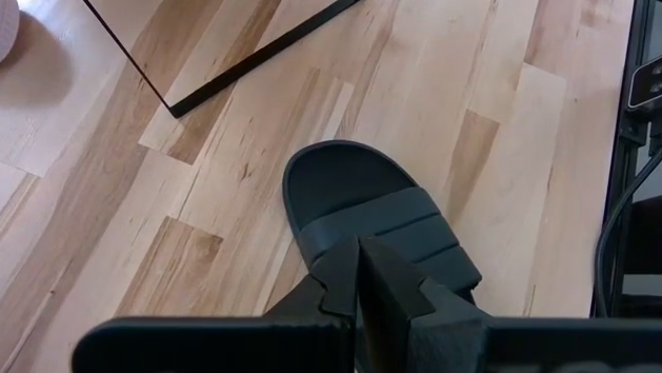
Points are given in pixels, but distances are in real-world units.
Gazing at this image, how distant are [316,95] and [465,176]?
0.446 feet

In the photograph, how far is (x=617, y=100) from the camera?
1.009 feet

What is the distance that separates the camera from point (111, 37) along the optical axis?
0.270m

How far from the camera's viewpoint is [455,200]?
0.866 feet

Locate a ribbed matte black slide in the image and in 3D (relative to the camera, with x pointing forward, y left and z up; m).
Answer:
(360, 209), at (0.205, -0.018, -0.014)

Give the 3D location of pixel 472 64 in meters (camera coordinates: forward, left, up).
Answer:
(0.301, -0.125, 0.108)

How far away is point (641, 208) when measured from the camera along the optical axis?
10.80 inches

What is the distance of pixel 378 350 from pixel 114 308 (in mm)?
209

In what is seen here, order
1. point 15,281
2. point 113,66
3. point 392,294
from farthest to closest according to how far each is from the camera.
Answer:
point 113,66, point 15,281, point 392,294

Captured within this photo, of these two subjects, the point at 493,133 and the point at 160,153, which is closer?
the point at 160,153

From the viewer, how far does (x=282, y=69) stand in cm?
27.9

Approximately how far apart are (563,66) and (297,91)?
24.7cm

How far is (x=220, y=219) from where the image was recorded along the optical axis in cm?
24.1

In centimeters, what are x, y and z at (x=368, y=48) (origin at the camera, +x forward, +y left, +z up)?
(29.4, -3.3, 11.8)

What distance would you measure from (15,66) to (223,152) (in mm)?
169

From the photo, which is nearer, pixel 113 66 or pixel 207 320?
pixel 207 320

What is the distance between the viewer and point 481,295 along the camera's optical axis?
0.246 meters

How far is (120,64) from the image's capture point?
26.5 cm
